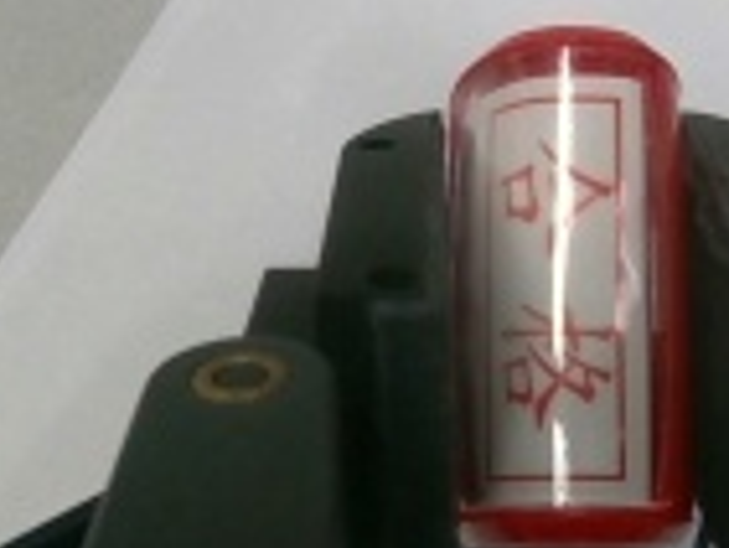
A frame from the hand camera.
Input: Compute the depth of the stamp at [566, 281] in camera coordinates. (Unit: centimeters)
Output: 10.2 cm
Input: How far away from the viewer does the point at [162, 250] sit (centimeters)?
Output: 13.9 cm
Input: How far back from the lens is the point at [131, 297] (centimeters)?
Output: 13.8 cm
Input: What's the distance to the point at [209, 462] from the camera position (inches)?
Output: 2.8 in
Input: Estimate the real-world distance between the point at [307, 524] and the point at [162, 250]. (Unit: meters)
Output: 0.078 m
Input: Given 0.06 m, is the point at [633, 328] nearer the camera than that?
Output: No
